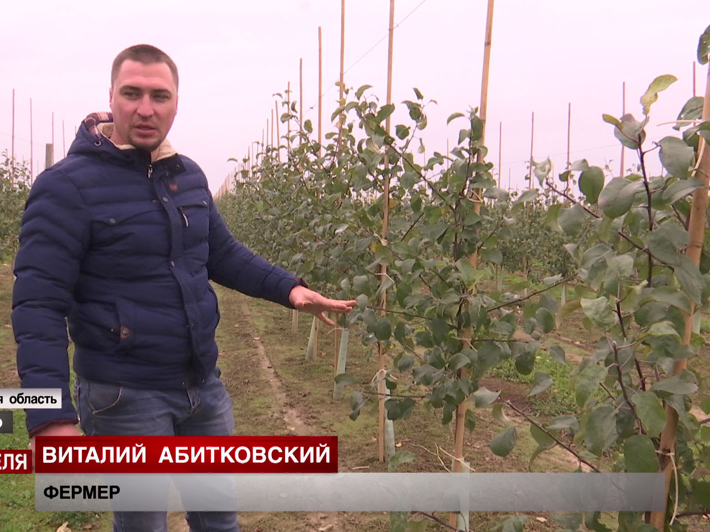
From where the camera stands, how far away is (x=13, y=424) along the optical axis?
492 centimetres

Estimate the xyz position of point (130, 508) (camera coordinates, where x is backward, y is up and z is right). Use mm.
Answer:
(-1843, -759, -701)

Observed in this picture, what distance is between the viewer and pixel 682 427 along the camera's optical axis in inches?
49.8

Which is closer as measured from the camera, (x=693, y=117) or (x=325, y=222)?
(x=693, y=117)

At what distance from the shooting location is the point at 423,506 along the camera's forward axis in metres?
2.33

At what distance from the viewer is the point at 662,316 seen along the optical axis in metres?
1.20

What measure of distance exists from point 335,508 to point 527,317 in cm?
110

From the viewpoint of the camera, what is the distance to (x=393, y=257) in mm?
2943

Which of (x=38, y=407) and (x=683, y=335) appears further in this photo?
(x=38, y=407)

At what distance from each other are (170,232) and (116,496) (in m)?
0.84

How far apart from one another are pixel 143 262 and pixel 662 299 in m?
1.46

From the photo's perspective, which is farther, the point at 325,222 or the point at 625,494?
the point at 325,222

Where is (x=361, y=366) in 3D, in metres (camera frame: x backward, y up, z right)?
(-7.46, -1.27, 0.08)

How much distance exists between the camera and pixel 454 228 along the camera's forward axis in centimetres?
255

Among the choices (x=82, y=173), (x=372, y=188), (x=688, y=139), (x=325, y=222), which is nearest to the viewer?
(x=688, y=139)

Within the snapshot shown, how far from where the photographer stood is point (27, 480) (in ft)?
13.6

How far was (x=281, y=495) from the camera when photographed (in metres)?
2.82

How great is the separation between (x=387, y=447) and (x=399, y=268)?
6.47 ft

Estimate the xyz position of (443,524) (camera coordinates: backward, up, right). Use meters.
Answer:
(-1.98, -0.86, 0.29)

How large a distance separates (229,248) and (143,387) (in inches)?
27.9

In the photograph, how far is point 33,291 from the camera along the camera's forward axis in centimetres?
161

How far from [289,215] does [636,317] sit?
5551 millimetres

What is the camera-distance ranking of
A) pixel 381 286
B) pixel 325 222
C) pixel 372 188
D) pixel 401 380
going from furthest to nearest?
pixel 401 380
pixel 325 222
pixel 372 188
pixel 381 286
